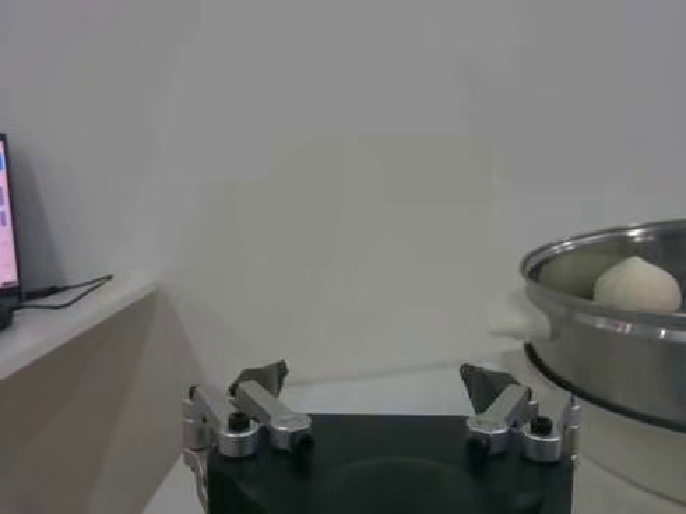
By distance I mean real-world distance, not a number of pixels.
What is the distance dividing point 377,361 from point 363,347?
1.23 inches

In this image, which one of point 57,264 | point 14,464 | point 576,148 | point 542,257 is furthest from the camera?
point 14,464

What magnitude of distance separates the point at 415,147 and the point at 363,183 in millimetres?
91

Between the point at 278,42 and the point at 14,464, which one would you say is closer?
the point at 278,42

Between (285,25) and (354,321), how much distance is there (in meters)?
0.445

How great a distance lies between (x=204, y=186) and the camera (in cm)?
71.2

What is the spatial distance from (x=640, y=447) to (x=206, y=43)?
69.8 centimetres

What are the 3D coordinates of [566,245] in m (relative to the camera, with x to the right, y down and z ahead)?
(0.227, -0.012, 0.457)

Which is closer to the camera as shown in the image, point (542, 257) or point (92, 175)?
point (542, 257)

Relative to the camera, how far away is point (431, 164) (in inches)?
26.07

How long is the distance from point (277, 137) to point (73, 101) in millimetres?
323

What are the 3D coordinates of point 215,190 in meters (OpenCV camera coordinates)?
(-0.194, -0.101, 0.710)

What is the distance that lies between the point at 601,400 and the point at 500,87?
0.467 meters

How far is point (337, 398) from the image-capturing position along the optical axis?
676 millimetres

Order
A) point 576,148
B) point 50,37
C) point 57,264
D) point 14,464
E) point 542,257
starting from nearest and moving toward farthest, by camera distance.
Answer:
point 542,257 < point 576,148 < point 50,37 < point 57,264 < point 14,464

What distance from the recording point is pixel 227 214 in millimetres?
715

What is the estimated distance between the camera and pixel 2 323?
55.6 cm

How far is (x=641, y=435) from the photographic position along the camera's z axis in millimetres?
290

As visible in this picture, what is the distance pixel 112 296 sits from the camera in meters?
0.657

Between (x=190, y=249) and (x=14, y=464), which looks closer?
(x=190, y=249)

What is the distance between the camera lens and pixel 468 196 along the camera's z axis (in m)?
0.664

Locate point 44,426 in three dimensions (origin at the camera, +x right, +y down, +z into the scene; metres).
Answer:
(-0.533, 0.303, 0.831)

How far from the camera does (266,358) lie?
0.752m
